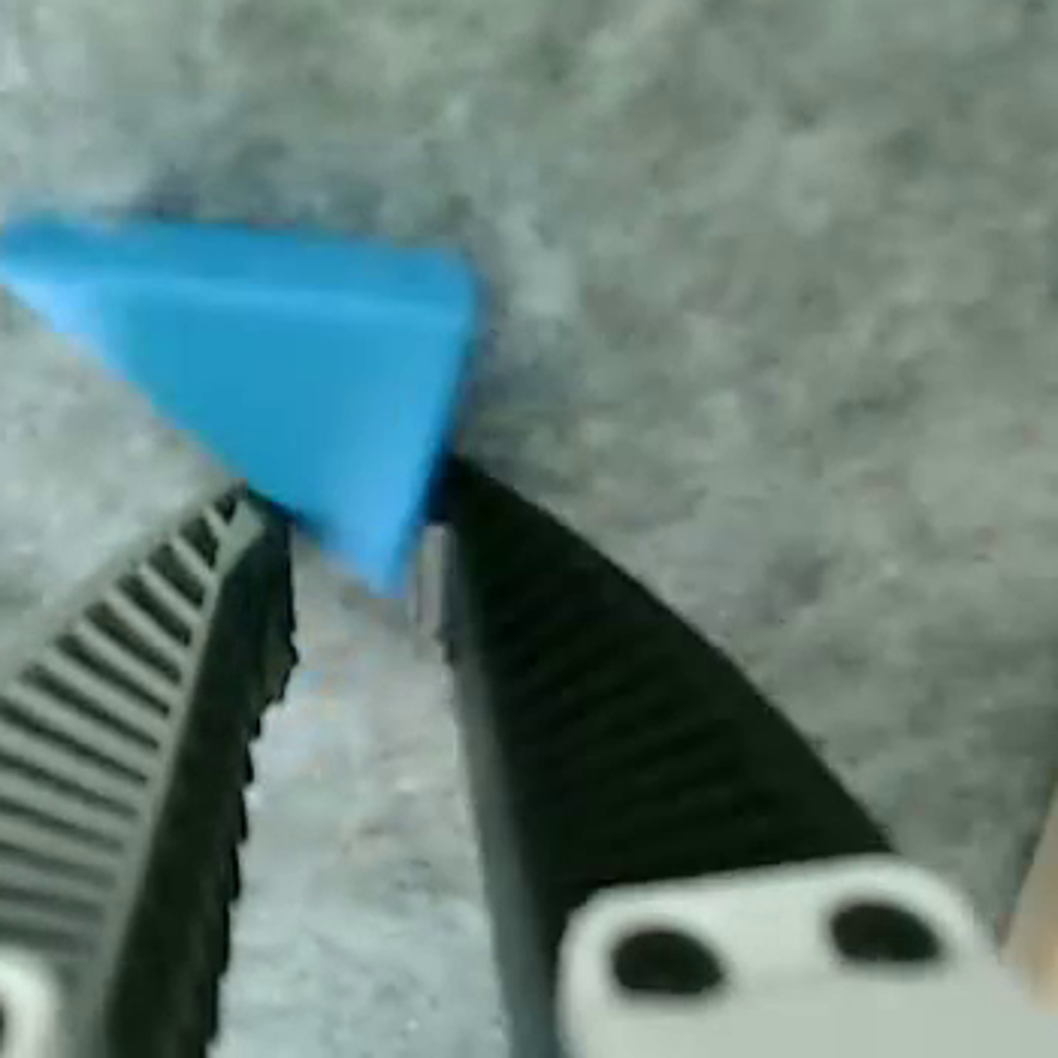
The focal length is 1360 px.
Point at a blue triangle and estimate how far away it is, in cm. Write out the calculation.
Position in the image: (255, 361)
Edge pixels: (207, 445), (379, 239)
Span in the image = sqrt((379 - 207)**2 + (445 - 239)**2) = 268 px
True span ~ 2.1 cm
Distance from the camera = focal length * true span / span in the image = 1360 * 2.1 / 268 = 10.7 cm
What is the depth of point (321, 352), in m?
0.099
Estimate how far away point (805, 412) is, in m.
0.112
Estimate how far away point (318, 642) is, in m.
0.128
